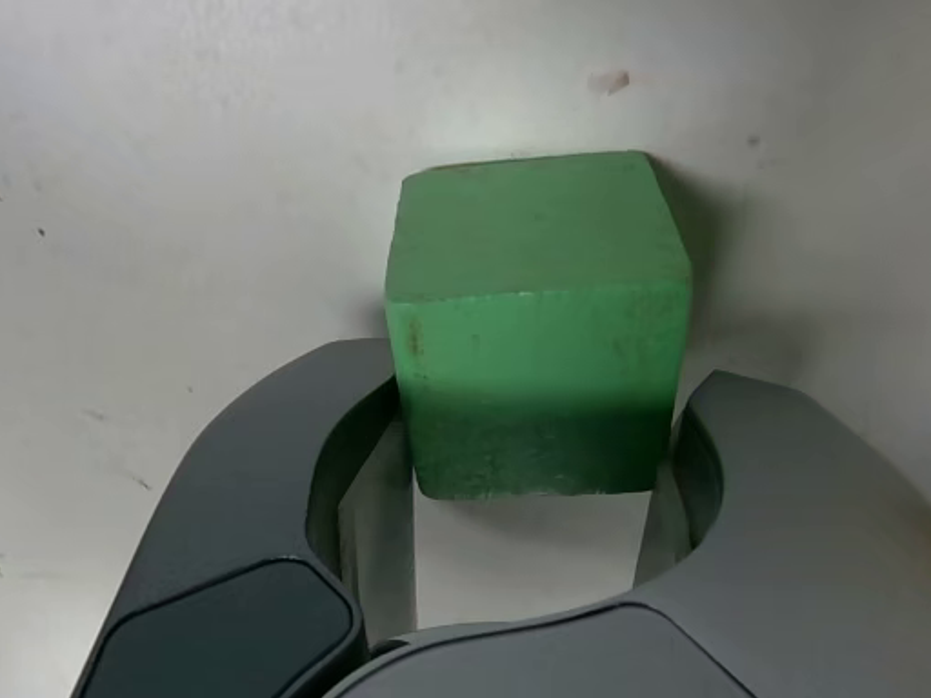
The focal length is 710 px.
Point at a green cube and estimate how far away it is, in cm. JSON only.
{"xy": [537, 273], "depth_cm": 9.0}
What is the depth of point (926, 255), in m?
0.112
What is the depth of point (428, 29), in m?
0.104
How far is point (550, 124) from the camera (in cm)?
11.0
